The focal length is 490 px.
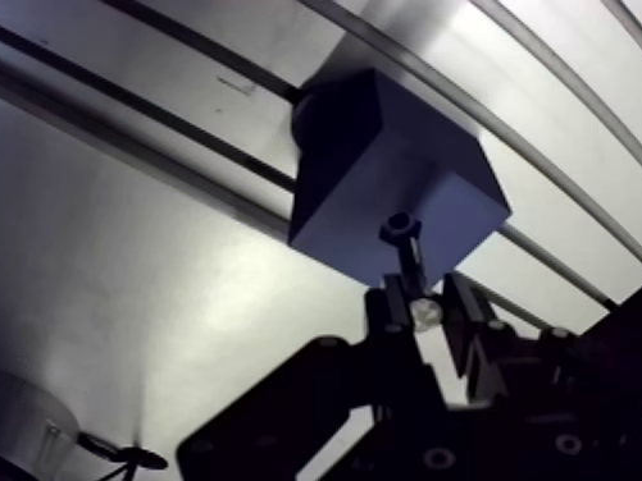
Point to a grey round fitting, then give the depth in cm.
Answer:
(8, 415), 40.2 cm

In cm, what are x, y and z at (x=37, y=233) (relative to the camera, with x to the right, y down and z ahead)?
(-19.9, -0.5, 30.4)

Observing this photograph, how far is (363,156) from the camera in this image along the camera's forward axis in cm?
19.5

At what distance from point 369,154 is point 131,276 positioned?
21.0cm

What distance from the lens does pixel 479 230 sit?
0.216 m

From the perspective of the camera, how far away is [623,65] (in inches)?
8.87

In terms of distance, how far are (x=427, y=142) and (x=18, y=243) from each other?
11.41 inches

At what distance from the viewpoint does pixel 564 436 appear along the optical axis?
0.080 m

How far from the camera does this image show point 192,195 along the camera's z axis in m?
0.283

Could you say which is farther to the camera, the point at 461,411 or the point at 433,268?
the point at 433,268

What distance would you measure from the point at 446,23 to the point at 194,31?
129 mm

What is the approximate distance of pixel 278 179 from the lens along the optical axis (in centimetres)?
29.2

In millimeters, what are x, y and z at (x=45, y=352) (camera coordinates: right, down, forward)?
(-254, 102, 393)

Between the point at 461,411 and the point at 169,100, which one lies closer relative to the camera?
the point at 461,411

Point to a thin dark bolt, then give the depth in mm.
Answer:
(406, 256), 196 mm

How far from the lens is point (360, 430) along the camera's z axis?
17.84 inches

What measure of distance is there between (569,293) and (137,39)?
341 millimetres

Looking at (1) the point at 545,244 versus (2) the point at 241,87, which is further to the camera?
(1) the point at 545,244

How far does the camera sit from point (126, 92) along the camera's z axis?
0.845ft

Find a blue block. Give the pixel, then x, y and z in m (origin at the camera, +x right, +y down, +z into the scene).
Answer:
(360, 166), at (0.016, -0.030, 0.198)
